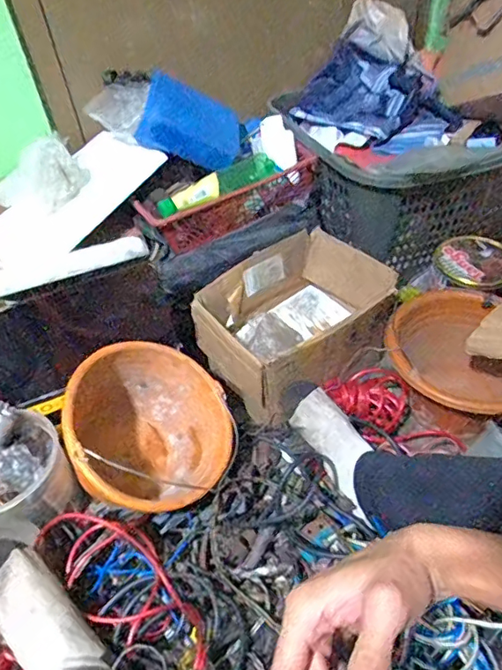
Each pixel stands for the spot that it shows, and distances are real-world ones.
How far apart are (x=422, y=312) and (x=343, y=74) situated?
1.824 feet

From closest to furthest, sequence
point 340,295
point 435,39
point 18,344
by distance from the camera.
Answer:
point 18,344, point 340,295, point 435,39

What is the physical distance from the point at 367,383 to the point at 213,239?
0.372m

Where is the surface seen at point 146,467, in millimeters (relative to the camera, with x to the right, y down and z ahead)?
(-176, 223, 873)

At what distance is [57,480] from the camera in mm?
760

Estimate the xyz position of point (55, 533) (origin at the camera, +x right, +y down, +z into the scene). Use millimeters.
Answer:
(-280, 285, 743)

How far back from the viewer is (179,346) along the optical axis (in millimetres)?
839

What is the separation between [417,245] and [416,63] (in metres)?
0.395

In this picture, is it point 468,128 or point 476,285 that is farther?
point 468,128

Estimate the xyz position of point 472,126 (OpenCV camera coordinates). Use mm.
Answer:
(449, -422, 1050)

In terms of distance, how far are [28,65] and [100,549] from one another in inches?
30.41

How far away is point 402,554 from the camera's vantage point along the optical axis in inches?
12.57

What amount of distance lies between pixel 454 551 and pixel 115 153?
2.627ft

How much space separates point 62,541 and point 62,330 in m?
0.304

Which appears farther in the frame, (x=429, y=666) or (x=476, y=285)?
(x=476, y=285)

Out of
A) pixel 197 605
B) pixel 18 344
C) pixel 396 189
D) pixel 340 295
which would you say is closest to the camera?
pixel 197 605

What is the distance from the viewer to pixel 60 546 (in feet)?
2.413

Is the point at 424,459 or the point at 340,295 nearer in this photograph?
the point at 424,459

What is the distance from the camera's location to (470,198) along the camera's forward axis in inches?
38.58

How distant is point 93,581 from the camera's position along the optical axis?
69.2 centimetres

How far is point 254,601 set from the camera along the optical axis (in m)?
0.620

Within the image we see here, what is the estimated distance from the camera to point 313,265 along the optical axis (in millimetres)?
992

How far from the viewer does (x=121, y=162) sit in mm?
883
